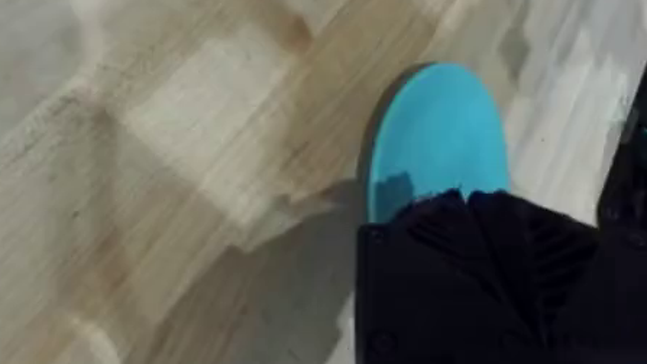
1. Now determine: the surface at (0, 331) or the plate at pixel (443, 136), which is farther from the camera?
plate at pixel (443, 136)
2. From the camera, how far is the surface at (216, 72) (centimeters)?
16.4
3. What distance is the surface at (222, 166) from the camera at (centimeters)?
16.8
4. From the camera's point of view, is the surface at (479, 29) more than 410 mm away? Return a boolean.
False
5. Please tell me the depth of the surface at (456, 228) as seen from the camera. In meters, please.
0.169
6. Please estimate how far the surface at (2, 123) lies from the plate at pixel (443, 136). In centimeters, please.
17.9
